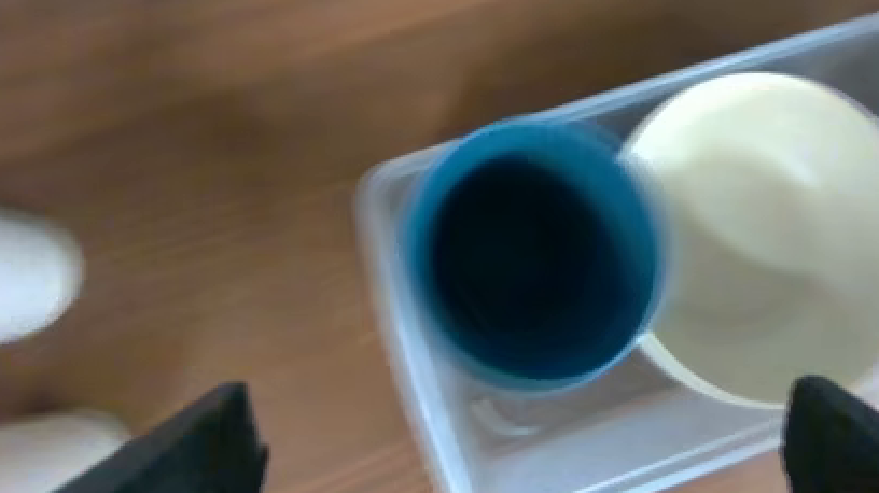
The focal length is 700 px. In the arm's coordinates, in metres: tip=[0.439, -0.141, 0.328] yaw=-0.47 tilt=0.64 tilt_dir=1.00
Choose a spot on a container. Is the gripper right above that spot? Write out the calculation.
Container: at (539, 459)
Spot straight below the gripper: (493, 341)
Error right in the picture ~ 0.034 m
Error up in the picture ~ -0.080 m
Picture right, in the arm's axes = (cos(yaw), sin(yaw)) = (cos(-0.47), sin(-0.47)) = (0.892, -0.453)
Picture up, in the arm's axes = (-sin(yaw), cos(yaw)) = (0.453, 0.892)
Move = error right * picture right + error up * picture up = 0.034 * (0.892, -0.453) + (-0.080) * (0.453, 0.892) = (-0.006, -0.087) m
New position = tip + move = (0.439, -0.141) + (-0.006, -0.087) = (0.433, -0.228) m
Length of the move = sqrt((-0.006)**2 + (-0.087)**2) = 0.087 m
Lined up (within 0.02 m)? 0.087 >= 0.02, so no
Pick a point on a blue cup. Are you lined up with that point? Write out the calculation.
Blue cup: at (550, 330)
Spot straight below the gripper: (493, 341)
Error right in the picture ~ 0.025 m
Error up in the picture ~ 0.002 m
Picture right, in the arm's axes = (cos(yaw), sin(yaw)) = (cos(-0.47), sin(-0.47)) = (0.892, -0.453)
Picture up, in the arm's axes = (-sin(yaw), cos(yaw)) = (0.453, 0.892)
Move = error right * picture right + error up * picture up = 0.025 * (0.892, -0.453) + 0.002 * (0.453, 0.892) = (0.023, -0.010) m
New position = tip + move = (0.439, -0.141) + (0.023, -0.010) = (0.462, -0.151) m
Length of the move = sqrt(0.023**2 + (-0.010)**2) = 0.025 m
Lined up (within 0.02 m)? 0.025 >= 0.02, so no
